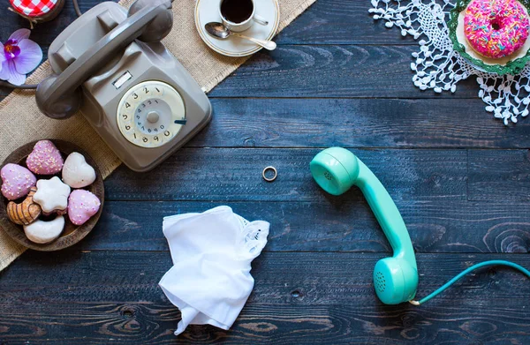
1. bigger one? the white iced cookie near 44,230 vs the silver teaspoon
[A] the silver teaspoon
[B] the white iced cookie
A
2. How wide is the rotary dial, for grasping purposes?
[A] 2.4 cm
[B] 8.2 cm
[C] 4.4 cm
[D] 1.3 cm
B
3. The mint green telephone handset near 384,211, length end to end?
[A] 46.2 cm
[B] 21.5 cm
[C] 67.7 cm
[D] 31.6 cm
B
